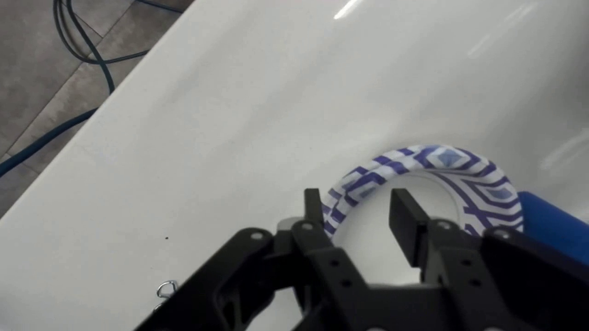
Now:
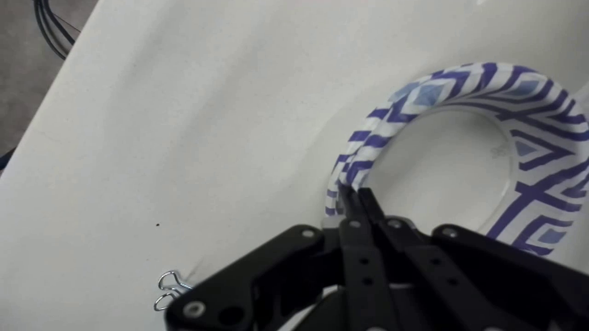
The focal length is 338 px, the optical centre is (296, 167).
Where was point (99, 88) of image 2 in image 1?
[139, 116]
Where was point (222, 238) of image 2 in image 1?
hidden
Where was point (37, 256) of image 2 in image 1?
[52, 254]
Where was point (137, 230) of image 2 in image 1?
[147, 241]
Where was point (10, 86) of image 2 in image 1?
[15, 72]
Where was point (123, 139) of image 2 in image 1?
[150, 161]
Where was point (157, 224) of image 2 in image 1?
[166, 238]
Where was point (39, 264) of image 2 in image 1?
[52, 261]
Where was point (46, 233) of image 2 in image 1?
[65, 234]
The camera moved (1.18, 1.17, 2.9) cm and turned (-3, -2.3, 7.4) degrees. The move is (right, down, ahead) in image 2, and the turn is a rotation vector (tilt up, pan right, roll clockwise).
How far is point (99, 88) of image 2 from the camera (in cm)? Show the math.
Match in image 1: (139, 116)
Lens distortion: small
Corrected for the turn = (139, 116) rotated by (3, 2.3, -7.4) degrees = (148, 119)
Parallax in x = 148 - 99 = 49 px
Pixels from centre = 148 - 296 = -148 px
Depth = (focal length · move right - pixels from centre · move ahead) / parallax = (338 · 1.18 - (-148) · 2.9) / 49 = (398.84 - (-429.2)) / 49 = 828.04 / 49 = 16.9 cm
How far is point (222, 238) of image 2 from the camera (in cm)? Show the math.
Match in image 1: hidden, so can't triangulate
Estimated depth ≈ 21.8 cm
